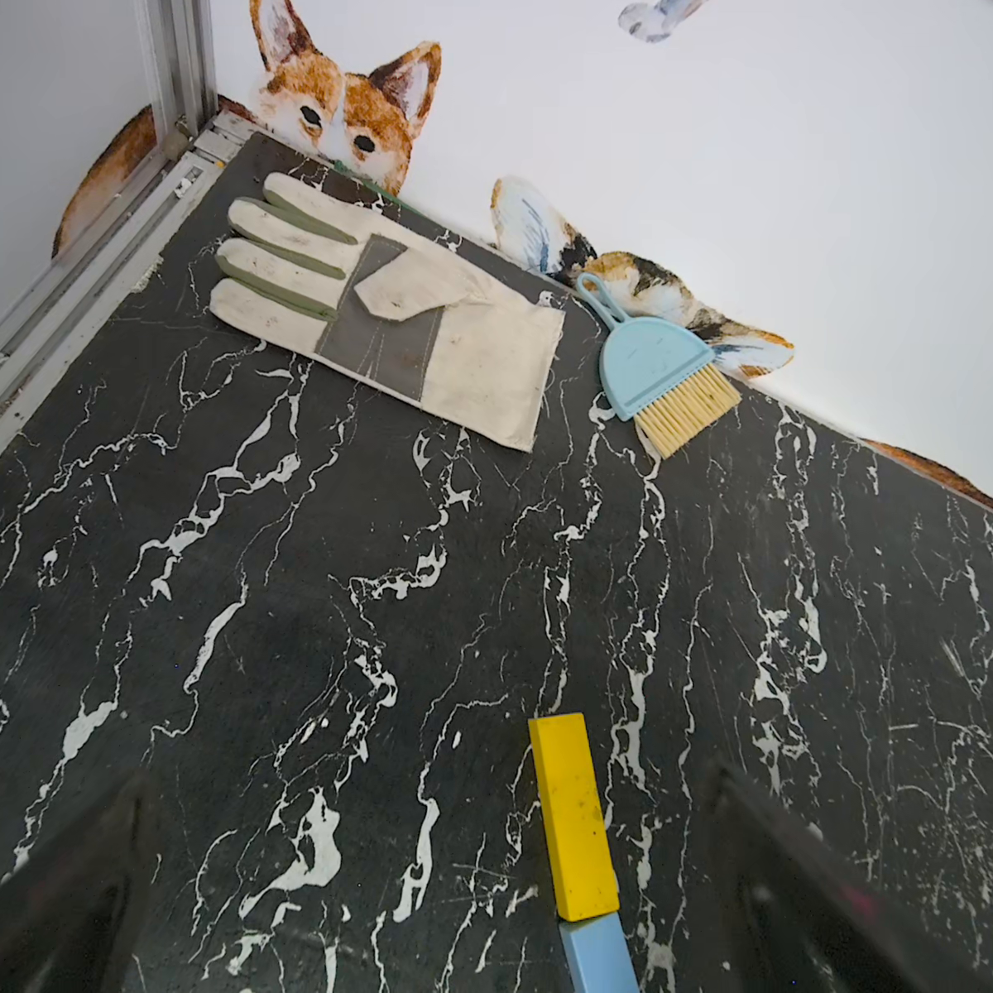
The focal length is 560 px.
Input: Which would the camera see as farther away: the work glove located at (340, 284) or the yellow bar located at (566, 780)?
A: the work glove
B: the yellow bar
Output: A
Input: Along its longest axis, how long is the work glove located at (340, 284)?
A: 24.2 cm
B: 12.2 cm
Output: A
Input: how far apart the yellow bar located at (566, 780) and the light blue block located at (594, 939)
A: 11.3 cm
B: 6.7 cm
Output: B
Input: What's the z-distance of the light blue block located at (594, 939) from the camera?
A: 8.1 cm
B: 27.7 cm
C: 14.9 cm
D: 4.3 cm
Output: B
